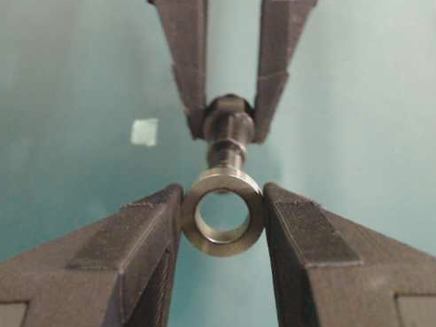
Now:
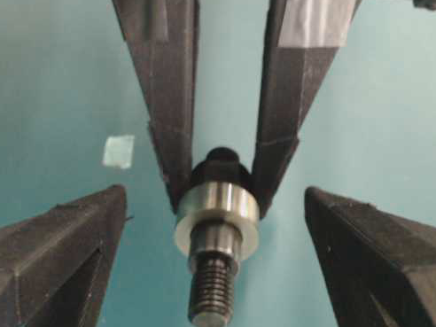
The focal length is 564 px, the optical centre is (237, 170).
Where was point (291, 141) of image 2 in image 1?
[281, 75]
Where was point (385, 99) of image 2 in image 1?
[371, 76]
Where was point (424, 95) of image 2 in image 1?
[404, 71]
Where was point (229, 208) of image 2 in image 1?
moved
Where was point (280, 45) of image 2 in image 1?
out of view
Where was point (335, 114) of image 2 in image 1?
[327, 88]
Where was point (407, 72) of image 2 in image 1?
[389, 53]
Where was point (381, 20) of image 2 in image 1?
[365, 12]
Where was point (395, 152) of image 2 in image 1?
[381, 118]
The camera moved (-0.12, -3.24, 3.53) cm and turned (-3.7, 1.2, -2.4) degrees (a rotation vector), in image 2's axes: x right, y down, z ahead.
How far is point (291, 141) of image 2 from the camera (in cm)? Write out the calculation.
In image 1: (281, 75)
Lens distortion: small
Without the rotation = (281, 75) rotated by (3.7, -1.2, 2.4) degrees = (274, 39)
Disparity in y = 39 - 141 = -102 px
Pixels from centre = 39 - 170 = -131 px
Depth = (focal length * move down - pixels from centre * move ahead) / disparity = (564 * (-3.24) - (-131) * 3.53) / (-102) = (-1827.36 - (-462.43)) / (-102) = -1364.93 / (-102) = 13.4 cm
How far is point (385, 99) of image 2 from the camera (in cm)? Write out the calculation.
In image 1: (371, 76)
Lens distortion: small
Without the rotation = (371, 76) rotated by (3.7, -1.2, 2.4) degrees = (365, 44)
Disparity in y = 44 - 99 = -55 px
Pixels from centre = 44 - 170 = -126 px
Depth = (focal length * move down - pixels from centre * move ahead) / disparity = (564 * (-3.24) - (-126) * 3.53) / (-55) = (-1827.36 - (-444.78)) / (-55) = -1382.58 / (-55) = 25.1 cm
